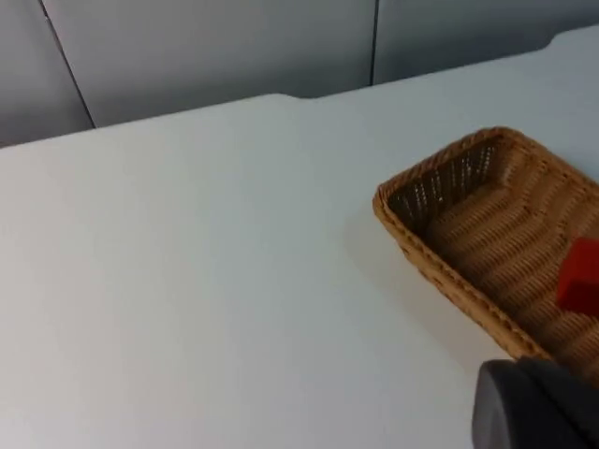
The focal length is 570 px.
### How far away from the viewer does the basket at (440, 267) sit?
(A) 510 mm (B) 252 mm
A

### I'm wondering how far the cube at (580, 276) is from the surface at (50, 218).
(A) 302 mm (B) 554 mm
B

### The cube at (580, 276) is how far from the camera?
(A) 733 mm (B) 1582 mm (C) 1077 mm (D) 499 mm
D

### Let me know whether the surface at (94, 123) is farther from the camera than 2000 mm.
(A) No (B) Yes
A

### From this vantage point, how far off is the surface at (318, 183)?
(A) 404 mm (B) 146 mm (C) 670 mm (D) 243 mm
C

